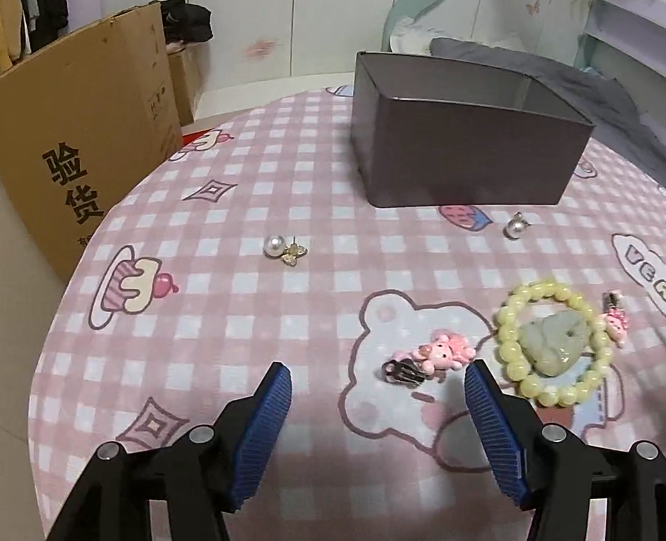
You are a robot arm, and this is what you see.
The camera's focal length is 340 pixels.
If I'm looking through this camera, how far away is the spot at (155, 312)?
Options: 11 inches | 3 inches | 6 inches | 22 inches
6 inches

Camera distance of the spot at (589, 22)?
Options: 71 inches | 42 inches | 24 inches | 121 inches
42 inches

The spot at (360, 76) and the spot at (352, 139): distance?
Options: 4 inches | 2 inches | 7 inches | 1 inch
2 inches

